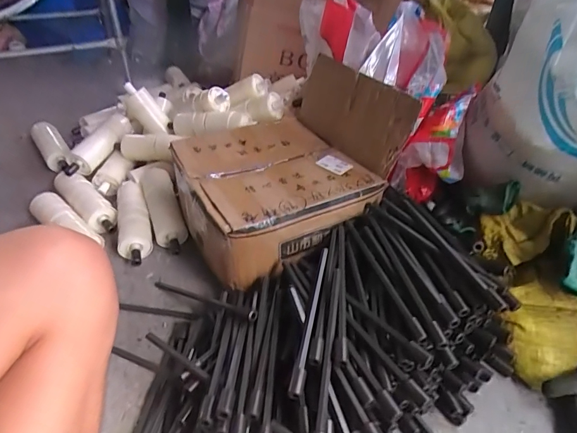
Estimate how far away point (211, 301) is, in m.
0.61
